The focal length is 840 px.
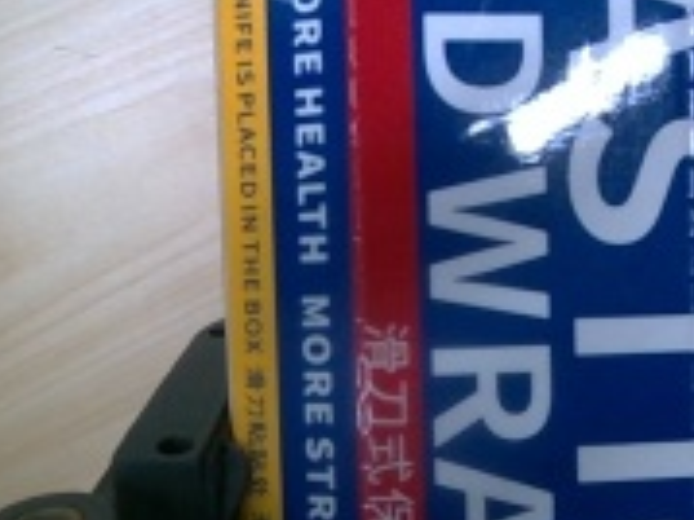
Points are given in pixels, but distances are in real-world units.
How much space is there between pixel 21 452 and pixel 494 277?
7.62 inches

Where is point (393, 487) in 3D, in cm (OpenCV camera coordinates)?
(0.4, 2.1, 7.6)

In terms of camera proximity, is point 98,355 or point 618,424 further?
point 98,355

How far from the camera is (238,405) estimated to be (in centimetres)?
7.8

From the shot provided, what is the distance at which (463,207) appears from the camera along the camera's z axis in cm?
7.7

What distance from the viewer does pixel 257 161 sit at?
78 millimetres

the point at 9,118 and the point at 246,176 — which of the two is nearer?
the point at 246,176

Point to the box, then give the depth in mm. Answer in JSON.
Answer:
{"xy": [540, 335], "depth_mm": 76}

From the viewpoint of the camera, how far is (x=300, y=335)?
7.7cm

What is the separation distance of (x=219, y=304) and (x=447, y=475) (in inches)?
6.54

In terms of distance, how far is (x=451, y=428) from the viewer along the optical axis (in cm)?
7.6

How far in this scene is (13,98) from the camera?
225 mm

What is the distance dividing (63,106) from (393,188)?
0.171 metres

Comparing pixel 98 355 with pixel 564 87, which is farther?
pixel 98 355

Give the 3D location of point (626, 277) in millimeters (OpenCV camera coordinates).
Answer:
(26, 2, 76)

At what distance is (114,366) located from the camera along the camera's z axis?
23.5 cm

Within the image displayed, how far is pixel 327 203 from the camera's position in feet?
0.255
